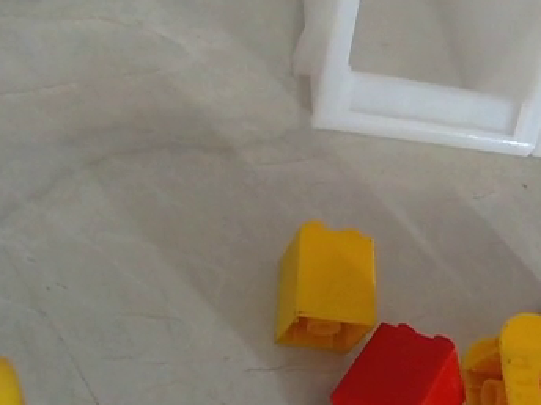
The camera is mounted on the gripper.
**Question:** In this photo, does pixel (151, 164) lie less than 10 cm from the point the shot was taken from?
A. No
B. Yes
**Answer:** A.

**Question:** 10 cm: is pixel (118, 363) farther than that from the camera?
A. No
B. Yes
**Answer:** B.

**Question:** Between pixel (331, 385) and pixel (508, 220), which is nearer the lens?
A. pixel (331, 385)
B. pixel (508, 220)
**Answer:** A.

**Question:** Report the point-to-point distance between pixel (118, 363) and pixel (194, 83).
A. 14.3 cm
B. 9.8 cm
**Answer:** A.

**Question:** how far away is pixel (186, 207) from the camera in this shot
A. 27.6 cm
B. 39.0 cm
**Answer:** A.

